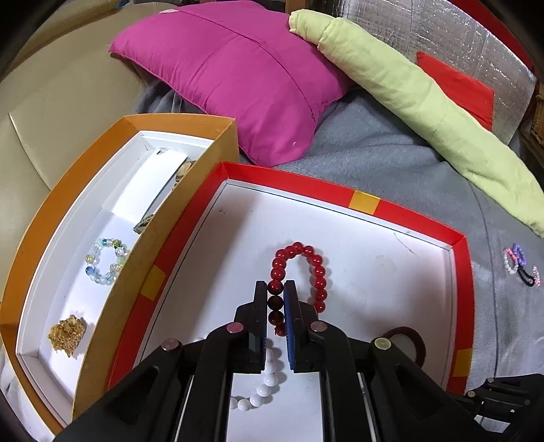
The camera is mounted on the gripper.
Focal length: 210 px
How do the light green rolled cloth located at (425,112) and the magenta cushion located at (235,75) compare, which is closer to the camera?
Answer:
magenta cushion
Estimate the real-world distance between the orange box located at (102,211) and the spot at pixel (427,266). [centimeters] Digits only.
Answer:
35.7
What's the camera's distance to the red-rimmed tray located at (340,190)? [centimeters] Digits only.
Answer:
17.1
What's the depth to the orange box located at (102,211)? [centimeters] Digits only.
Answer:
18.7
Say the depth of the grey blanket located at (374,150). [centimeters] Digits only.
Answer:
25.5
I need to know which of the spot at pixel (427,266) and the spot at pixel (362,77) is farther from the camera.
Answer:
spot at pixel (362,77)
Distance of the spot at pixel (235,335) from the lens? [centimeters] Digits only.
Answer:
7.5
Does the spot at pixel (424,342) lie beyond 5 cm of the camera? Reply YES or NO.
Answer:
YES.
